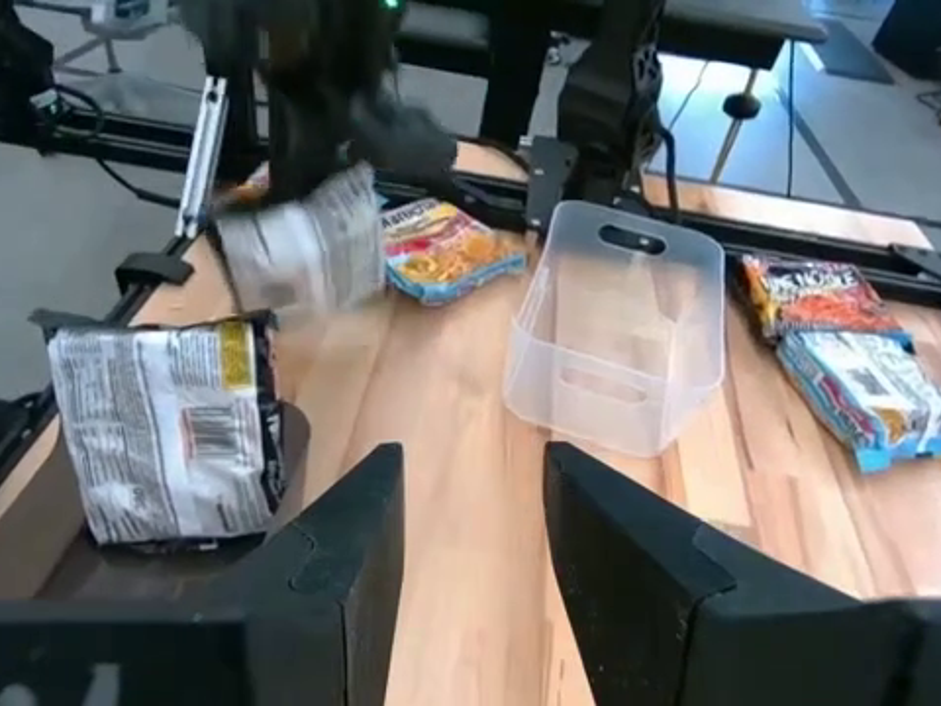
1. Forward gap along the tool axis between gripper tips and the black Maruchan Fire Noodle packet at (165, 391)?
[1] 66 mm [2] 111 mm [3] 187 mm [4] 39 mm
3
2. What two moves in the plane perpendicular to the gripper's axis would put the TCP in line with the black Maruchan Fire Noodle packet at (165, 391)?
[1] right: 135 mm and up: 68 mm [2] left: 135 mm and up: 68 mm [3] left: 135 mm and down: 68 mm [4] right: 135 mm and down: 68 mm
3
